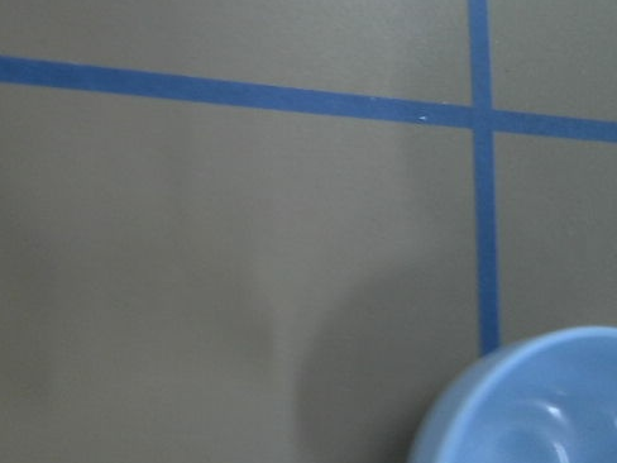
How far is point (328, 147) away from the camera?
0.24 m

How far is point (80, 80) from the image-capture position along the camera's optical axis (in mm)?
220

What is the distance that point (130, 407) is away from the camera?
0.21 m

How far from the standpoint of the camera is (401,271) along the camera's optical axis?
24.7cm

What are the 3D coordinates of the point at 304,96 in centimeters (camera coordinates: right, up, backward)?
(-0.2, 5.6, -24.2)

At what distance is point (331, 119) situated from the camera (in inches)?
9.62

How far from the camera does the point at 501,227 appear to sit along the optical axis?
0.26m

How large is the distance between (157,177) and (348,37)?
0.10 meters

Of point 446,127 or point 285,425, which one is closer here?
point 285,425

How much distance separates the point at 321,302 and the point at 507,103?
0.409ft

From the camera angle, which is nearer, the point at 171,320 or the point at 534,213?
the point at 171,320

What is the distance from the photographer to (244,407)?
22.5 cm

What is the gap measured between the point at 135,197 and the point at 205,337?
5.9cm

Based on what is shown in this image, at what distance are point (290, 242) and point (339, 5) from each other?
0.10 m

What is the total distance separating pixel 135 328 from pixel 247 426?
0.06m

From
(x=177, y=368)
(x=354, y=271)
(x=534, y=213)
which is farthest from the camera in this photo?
(x=534, y=213)

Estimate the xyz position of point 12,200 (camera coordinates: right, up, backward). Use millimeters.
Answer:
(-108, 11, -210)

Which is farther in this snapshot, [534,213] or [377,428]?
[534,213]

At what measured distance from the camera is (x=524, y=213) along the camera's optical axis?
264 mm

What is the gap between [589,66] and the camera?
11.01 inches

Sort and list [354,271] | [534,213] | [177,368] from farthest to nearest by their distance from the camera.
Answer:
[534,213] → [354,271] → [177,368]

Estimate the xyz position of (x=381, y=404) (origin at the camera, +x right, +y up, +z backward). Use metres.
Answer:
(0.029, -0.070, -0.239)

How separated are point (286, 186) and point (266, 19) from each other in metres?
0.07
